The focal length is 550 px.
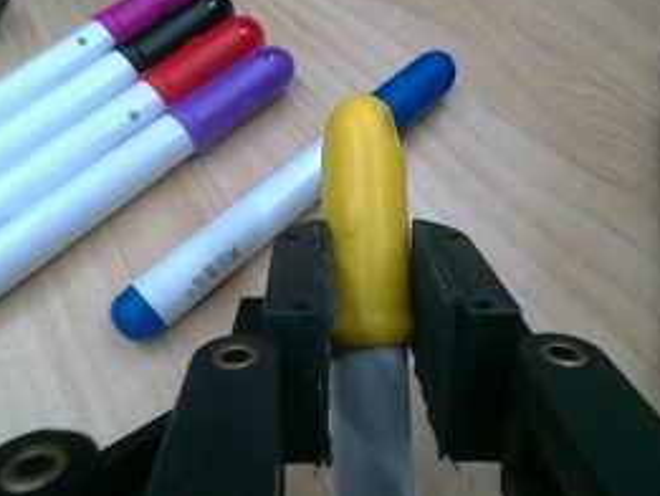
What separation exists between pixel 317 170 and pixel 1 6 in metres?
0.13

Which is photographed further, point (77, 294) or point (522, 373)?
point (77, 294)

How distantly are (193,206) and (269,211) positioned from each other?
2.8 centimetres

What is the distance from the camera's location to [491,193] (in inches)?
6.93

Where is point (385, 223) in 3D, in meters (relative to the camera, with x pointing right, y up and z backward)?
(0.010, 0.004, -0.099)

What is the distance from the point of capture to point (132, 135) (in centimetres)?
16.6

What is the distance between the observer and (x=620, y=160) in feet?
0.61

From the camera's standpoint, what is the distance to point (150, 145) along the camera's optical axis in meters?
0.16

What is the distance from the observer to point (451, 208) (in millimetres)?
173

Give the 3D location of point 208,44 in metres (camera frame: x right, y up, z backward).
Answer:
(-0.040, 0.068, -0.180)

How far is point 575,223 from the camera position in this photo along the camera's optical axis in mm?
173

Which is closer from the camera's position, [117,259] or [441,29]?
[117,259]

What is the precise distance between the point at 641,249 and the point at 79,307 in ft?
0.55

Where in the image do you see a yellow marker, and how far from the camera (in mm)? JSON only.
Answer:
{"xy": [365, 221], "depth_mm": 98}

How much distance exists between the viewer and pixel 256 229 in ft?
0.50

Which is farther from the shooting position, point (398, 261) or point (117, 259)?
point (117, 259)

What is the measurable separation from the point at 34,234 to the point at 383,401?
11.0 centimetres

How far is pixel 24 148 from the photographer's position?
0.16m
